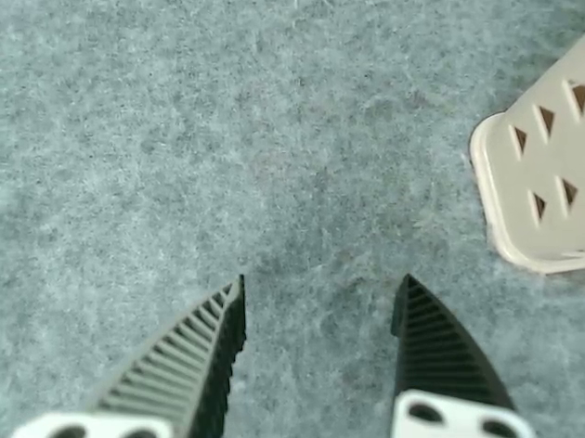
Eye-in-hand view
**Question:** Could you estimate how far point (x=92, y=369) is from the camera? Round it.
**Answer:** Roughly 16 cm.

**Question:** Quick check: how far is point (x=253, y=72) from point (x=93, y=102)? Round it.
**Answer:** The distance is about 7 cm.

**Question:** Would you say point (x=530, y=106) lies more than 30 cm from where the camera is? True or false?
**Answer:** False

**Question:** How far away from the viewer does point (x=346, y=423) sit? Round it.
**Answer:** Close to 16 cm.

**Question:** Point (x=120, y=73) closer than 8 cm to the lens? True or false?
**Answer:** False

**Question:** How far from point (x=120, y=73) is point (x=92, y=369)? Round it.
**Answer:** I get 12 cm.

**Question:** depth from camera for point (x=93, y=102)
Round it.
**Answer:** About 18 cm.

